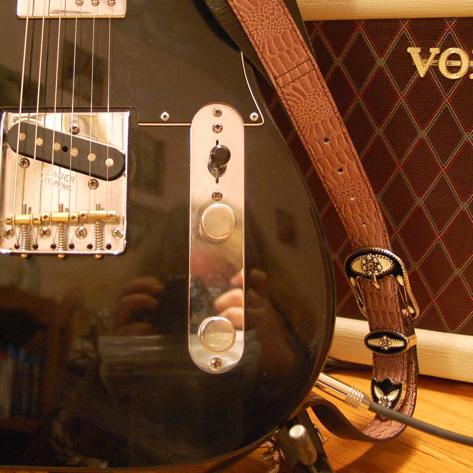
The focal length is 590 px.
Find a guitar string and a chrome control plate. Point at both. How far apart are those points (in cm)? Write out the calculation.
Guitar string: at (108, 96), depth ~ 35.7 cm
Chrome control plate: at (217, 238), depth ~ 33.4 cm
Difference across the image ~ 10.7 cm
Depth difference = 35.7 - 33.4 = 2.3 cm
Total distance = sqrt(difference across the image**2 + depth difference**2) = sqrt(10.7**2 + 2.3**2) = 10.9 cm
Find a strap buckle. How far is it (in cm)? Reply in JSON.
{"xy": [376, 271], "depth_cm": 38.0}
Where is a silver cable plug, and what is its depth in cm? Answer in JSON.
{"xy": [343, 392], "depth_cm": 36.6}
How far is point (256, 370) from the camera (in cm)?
32.7
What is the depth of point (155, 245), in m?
0.34
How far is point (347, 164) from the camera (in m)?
0.38
